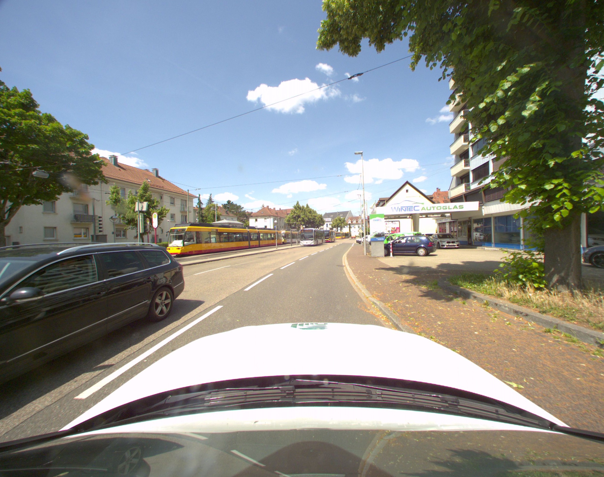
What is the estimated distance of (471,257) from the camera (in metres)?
13.2

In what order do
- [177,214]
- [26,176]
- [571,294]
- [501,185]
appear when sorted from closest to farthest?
[571,294], [501,185], [26,176], [177,214]

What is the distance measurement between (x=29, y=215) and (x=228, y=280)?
97.4 feet

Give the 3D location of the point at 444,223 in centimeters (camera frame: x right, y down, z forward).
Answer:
(2097, -204, 3428)

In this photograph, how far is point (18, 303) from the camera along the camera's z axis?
2.29 m

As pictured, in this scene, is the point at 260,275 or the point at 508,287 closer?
the point at 508,287

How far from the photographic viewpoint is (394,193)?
4945 centimetres

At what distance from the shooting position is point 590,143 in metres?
3.52

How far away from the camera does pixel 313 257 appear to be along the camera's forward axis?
1737 centimetres

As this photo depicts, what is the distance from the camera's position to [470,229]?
2744 cm

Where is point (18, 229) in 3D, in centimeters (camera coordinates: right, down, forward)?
(-2904, -75, 2285)

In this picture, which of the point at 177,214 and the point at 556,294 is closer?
the point at 556,294

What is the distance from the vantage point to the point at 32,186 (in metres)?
14.6

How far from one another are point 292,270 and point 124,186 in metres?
34.7

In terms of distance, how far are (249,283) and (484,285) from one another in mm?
6615

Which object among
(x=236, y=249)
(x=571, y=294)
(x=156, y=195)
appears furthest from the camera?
(x=156, y=195)

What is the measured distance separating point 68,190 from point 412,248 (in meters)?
26.9

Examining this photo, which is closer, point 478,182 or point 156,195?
point 478,182

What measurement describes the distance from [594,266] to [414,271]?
6.85 m

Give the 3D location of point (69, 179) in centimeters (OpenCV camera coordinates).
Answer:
(-1768, -426, 1690)

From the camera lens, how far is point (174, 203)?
41456 mm

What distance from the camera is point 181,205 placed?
4340cm

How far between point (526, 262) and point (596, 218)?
74.9 feet
